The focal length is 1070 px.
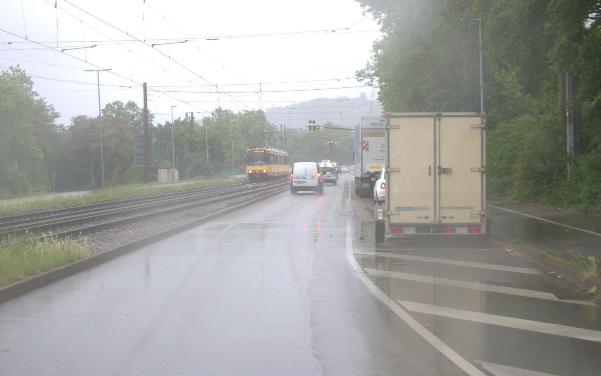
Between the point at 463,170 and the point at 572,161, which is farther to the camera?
the point at 572,161

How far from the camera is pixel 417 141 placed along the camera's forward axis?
67.1 feet

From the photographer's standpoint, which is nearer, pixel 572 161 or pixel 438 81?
pixel 572 161

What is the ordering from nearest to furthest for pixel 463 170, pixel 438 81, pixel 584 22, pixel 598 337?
pixel 598 337
pixel 463 170
pixel 584 22
pixel 438 81

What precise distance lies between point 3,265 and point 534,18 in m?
21.8

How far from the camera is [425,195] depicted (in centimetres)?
2053

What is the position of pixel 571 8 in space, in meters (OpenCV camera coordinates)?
(7.16, -4.57, 28.13)

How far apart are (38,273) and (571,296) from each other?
22.0 ft

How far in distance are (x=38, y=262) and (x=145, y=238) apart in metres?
6.21

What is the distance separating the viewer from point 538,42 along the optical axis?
102 feet

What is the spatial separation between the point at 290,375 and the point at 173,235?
1530cm

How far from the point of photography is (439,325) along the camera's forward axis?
20.4 m

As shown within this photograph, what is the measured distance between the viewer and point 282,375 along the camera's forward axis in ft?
25.3

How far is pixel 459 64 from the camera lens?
204 ft

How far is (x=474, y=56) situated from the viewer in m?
60.2

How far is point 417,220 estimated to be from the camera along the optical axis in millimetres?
20559

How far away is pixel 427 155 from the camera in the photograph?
20472 millimetres

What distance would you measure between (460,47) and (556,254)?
4924 cm

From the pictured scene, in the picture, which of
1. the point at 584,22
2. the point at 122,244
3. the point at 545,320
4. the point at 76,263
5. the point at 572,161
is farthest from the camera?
the point at 572,161

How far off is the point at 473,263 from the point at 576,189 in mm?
15697

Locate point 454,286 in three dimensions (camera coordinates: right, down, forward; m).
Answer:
(2.98, 1.93, 20.45)

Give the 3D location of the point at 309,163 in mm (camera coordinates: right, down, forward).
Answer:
(594, -1158, 58938)

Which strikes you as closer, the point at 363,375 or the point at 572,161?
the point at 363,375
